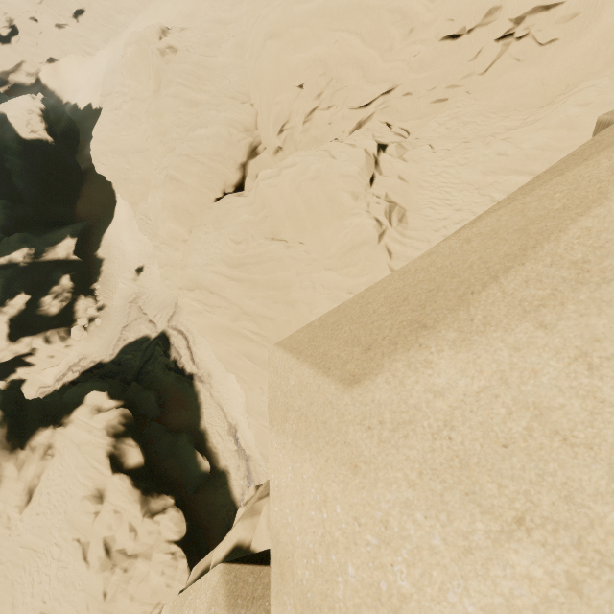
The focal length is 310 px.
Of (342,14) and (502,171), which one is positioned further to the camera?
(342,14)

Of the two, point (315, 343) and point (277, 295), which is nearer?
point (315, 343)

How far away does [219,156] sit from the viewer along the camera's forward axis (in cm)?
2134

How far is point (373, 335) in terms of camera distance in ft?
2.37

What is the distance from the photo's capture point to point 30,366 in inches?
1406

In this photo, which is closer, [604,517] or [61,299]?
[604,517]

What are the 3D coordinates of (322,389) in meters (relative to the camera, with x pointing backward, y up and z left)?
(-0.66, -0.18, -0.03)

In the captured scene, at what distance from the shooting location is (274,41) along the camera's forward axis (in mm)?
16672

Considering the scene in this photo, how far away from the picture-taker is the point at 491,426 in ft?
1.32

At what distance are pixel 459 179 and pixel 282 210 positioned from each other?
844 cm

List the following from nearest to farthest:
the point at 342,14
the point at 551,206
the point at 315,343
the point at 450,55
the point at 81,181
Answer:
the point at 551,206
the point at 315,343
the point at 450,55
the point at 342,14
the point at 81,181

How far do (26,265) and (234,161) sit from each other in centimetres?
3529

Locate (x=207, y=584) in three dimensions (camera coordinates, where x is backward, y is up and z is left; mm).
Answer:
(-1217, -1101, 394)

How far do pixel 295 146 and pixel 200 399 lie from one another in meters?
22.6

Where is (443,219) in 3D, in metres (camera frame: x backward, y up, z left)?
(-12.18, 3.48, -5.42)

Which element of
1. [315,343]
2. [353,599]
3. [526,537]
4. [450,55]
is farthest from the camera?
[450,55]

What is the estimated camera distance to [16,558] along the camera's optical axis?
20.1m

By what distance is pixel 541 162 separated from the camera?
11438mm

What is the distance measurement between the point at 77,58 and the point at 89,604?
90.9m

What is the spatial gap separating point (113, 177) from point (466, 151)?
37.0 meters

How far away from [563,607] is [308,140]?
73.9 ft

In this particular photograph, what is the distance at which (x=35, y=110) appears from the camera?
44.9m

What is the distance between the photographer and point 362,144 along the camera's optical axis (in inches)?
522
